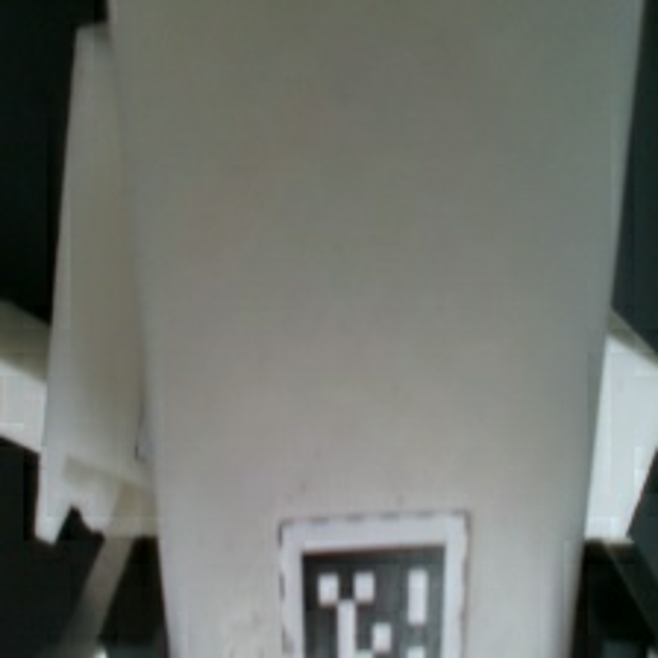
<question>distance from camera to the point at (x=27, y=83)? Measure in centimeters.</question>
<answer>20.6 cm</answer>
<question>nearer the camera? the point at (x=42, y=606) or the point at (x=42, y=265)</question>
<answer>the point at (x=42, y=265)</answer>
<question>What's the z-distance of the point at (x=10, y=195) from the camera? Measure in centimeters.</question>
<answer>21.5 cm</answer>
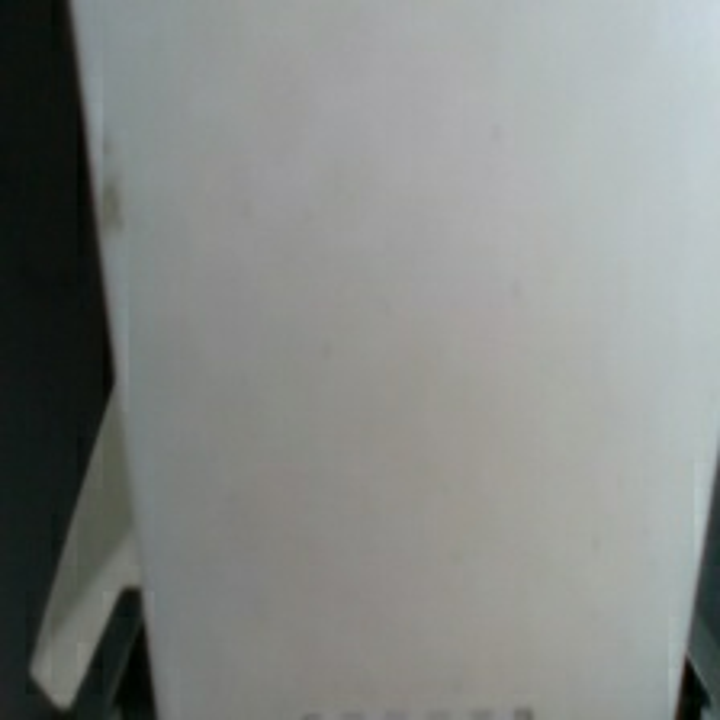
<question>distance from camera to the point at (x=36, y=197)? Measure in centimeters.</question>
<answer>20.3 cm</answer>
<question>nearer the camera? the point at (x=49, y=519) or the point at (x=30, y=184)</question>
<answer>the point at (x=30, y=184)</answer>
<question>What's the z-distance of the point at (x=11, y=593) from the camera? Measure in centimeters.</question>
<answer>24.2 cm</answer>
